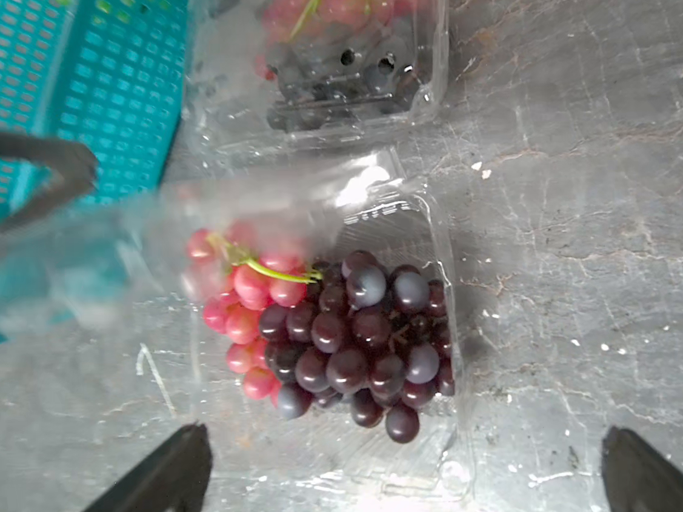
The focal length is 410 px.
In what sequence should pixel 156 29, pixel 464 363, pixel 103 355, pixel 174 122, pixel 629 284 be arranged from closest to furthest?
pixel 629 284, pixel 464 363, pixel 156 29, pixel 174 122, pixel 103 355

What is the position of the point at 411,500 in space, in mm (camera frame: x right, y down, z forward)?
(43, 132, 248)

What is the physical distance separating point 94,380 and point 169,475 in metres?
0.410

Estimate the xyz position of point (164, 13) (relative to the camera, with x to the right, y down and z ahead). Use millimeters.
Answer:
(-130, -172, 321)

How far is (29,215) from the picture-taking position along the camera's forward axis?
18.6 centimetres

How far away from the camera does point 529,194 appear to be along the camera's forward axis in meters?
0.209

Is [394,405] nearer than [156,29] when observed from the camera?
Yes

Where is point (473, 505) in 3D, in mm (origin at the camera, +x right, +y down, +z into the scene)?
(74, 126, 226)

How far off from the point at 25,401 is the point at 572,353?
547mm

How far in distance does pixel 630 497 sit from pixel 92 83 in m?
0.355

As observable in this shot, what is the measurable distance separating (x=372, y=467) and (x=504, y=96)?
8.77 inches

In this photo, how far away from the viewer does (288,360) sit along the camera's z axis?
0.225 metres

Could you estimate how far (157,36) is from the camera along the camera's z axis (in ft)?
1.067

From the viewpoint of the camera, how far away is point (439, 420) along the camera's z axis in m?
0.238

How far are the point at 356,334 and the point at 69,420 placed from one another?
1.230 feet

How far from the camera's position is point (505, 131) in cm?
21.7

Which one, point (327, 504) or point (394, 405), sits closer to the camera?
point (394, 405)

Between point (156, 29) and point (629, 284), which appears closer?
point (629, 284)

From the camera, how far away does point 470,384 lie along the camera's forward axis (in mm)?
227

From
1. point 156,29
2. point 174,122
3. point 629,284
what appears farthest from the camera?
point 174,122

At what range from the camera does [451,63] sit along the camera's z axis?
235 mm

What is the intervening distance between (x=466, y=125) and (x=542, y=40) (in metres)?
0.060

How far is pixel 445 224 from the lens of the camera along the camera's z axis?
237mm
